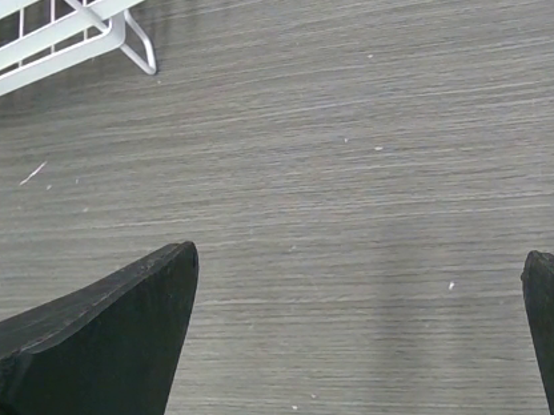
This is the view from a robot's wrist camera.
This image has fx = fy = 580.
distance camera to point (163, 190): 0.386 m
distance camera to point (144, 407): 0.124 m
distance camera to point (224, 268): 0.348 m
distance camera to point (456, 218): 0.297 m
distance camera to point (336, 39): 0.369 m
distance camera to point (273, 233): 0.341 m
